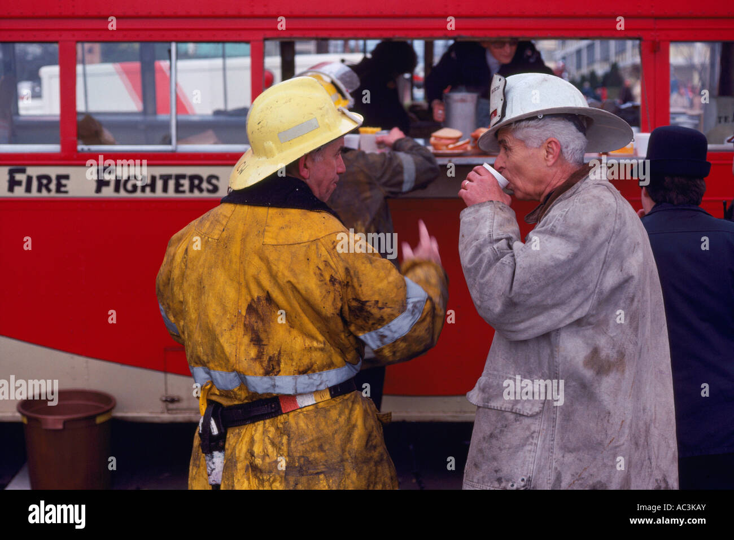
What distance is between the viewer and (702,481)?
8.09ft

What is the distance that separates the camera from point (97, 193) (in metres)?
3.91

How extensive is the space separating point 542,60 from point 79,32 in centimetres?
282

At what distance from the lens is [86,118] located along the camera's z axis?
3943mm

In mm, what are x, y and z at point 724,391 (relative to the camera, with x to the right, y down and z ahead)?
(1260, 428, 2402)

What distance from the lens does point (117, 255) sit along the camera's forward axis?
13.0ft

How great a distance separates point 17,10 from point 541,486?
12.2ft

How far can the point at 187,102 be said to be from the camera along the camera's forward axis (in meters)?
3.97

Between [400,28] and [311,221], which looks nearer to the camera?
[311,221]

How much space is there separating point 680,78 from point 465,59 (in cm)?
142

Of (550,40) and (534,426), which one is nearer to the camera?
(534,426)

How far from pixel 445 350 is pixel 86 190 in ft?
7.48

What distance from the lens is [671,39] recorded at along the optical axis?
149 inches

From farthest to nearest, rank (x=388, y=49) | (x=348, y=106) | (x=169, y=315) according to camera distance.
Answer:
1. (x=388, y=49)
2. (x=348, y=106)
3. (x=169, y=315)

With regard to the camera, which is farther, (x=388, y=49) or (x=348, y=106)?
(x=388, y=49)

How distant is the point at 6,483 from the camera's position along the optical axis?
4199 millimetres

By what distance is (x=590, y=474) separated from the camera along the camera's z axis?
1.86 m

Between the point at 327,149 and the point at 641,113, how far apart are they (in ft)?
8.23

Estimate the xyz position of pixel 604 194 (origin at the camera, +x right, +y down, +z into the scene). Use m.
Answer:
(0.64, -0.20, 1.84)

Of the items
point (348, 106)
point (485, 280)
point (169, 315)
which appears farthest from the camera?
point (348, 106)

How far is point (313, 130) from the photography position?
6.74ft

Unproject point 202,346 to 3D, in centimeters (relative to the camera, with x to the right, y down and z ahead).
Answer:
(-50, 23, 206)

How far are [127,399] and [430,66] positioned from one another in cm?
339
